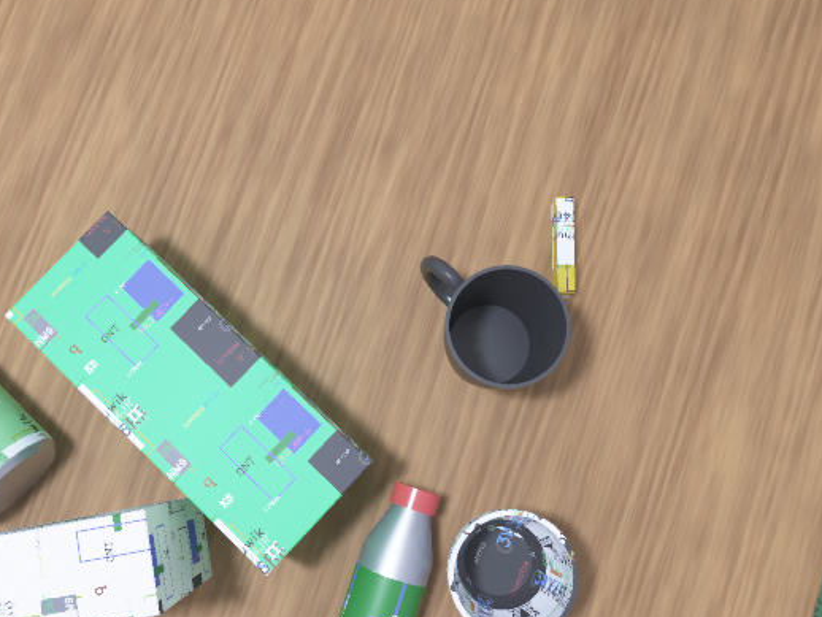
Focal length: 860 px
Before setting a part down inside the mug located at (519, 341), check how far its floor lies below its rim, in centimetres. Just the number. 9
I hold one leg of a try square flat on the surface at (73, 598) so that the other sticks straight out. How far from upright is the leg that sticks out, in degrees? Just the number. 0
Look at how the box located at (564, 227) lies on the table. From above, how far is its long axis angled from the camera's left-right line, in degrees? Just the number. 90
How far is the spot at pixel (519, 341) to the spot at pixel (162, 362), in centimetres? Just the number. 24
